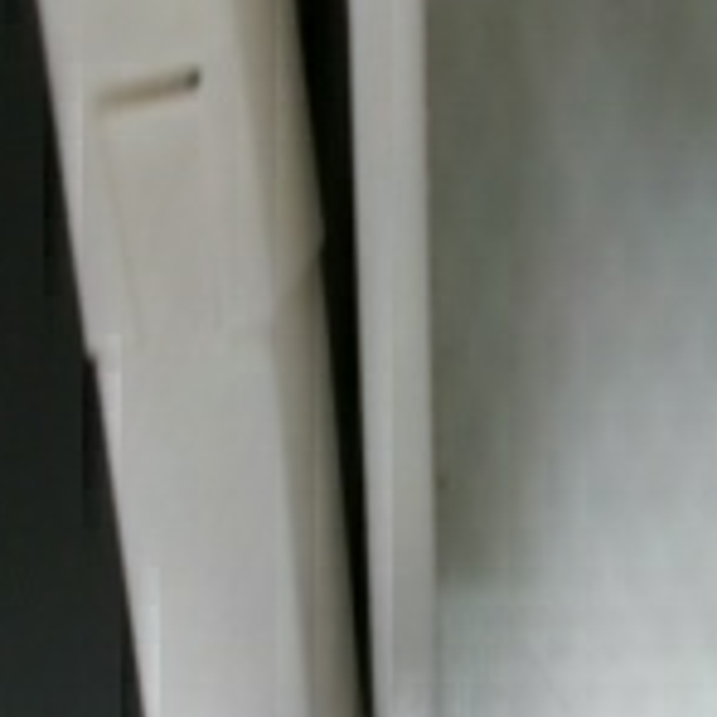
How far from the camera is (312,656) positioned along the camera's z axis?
89 millimetres

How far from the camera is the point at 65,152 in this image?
0.08 m

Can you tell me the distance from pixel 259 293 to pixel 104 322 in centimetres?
1.8

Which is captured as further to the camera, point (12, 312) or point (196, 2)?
point (12, 312)

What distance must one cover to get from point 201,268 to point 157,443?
0.01 metres

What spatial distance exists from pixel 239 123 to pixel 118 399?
0.02m

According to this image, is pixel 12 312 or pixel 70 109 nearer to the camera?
pixel 70 109

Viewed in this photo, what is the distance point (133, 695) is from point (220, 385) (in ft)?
0.17

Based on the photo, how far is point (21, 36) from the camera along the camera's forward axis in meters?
0.11

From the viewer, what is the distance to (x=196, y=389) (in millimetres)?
86

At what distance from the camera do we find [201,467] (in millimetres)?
87

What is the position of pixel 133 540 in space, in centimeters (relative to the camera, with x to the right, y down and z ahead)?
(-2.6, 1.2, 8.9)

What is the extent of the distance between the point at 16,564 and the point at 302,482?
61 mm

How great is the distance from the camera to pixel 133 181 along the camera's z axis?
83 millimetres

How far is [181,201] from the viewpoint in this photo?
83mm

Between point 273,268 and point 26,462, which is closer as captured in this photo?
point 273,268

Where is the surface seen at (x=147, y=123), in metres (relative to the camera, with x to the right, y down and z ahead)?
(-0.022, -0.014, 0.082)

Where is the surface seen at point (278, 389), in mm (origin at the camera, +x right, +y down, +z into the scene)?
(-9, 2, 85)

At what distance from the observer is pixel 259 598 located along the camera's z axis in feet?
0.29

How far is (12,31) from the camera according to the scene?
0.11 m

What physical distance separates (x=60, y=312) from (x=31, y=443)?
13 mm
